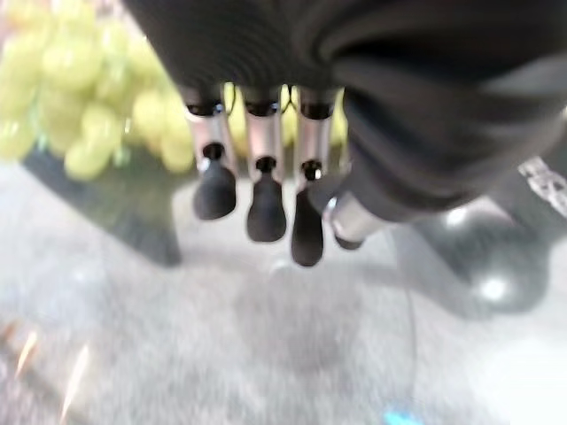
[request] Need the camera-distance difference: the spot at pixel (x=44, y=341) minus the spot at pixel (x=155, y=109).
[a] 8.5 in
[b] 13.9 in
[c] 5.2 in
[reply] b
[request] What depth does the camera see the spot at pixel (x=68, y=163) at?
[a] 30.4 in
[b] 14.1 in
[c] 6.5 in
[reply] c
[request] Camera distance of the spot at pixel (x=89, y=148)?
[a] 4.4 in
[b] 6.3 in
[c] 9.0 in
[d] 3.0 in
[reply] b
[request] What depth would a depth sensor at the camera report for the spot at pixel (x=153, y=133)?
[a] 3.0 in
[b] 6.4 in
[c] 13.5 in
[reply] b
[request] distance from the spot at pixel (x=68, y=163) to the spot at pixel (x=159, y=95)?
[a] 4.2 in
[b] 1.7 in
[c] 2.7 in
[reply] c
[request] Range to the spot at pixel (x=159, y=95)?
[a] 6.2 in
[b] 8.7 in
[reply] a
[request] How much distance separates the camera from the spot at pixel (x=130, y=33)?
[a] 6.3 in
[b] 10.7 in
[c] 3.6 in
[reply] a
